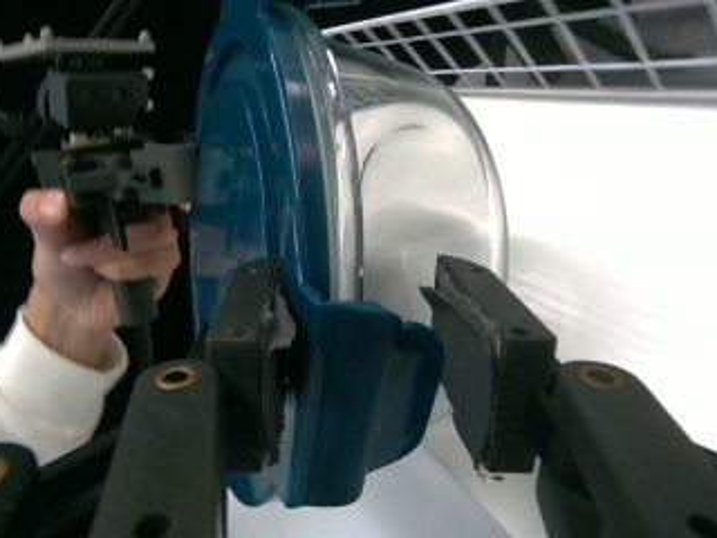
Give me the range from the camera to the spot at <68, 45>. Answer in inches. The spot at <68, 45> is at a depth of 9.4in.
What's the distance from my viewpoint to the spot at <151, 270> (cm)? The camera is separated from the spot at <151, 270> by 27.7cm.
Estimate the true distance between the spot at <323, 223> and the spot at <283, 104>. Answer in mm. A straight line from the spot at <323, 223> to the spot at <283, 104> would be 24mm long.
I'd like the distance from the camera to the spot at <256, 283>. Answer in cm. The spot at <256, 283> appears at a camera distance of 8.4cm.
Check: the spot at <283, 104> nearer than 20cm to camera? yes
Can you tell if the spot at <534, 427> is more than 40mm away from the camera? yes
